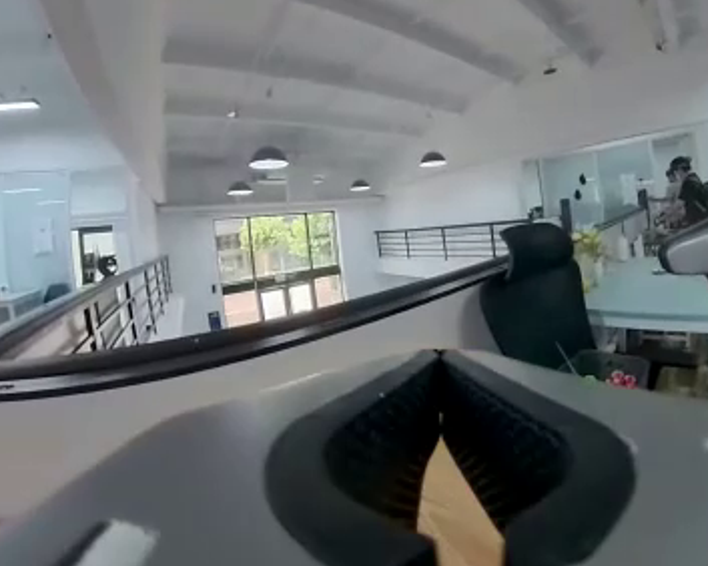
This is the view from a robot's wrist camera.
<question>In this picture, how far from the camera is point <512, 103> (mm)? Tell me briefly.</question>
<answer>Point <512, 103> lies at roughly 4432 millimetres from the camera.</answer>
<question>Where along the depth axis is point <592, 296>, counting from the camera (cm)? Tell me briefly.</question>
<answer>Point <592, 296> lies at roughly 113.4 centimetres from the camera.</answer>
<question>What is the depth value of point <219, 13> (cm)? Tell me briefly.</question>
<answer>The distance from the camera to point <219, 13> is 257.1 centimetres.</answer>
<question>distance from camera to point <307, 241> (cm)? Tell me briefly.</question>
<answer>The estimated depth of point <307, 241> from the camera is 713.2 centimetres.</answer>
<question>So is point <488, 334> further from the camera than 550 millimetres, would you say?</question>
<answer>Yes.</answer>
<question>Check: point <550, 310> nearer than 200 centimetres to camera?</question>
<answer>Yes.</answer>
